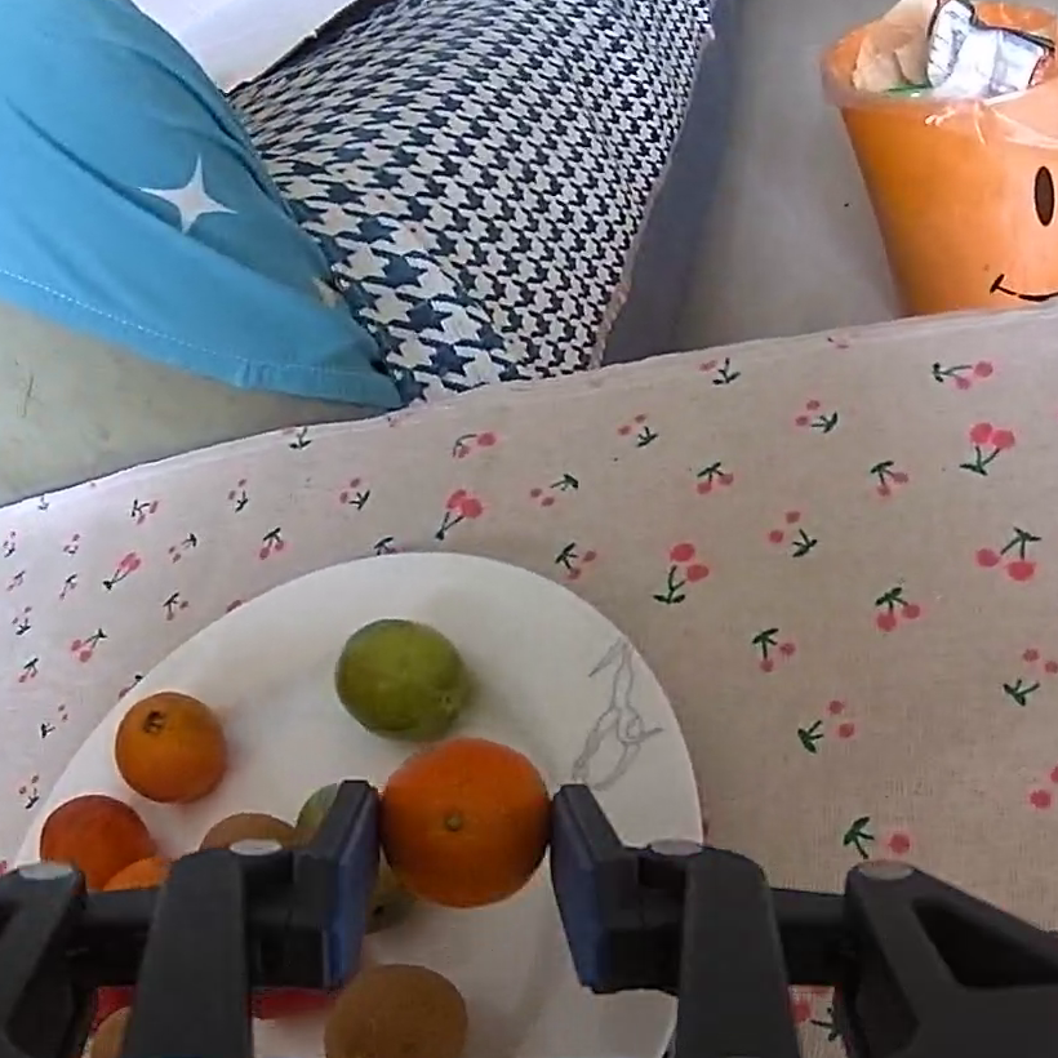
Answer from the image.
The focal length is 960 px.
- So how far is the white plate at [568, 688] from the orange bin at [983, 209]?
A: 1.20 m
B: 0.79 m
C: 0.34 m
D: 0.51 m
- D
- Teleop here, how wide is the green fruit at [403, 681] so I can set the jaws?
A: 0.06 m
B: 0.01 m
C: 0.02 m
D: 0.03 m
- D
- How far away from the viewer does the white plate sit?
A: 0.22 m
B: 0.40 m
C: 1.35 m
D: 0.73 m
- A
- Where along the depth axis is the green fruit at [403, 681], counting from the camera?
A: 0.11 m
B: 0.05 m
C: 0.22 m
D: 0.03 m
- C
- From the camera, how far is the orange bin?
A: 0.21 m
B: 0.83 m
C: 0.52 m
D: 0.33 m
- C
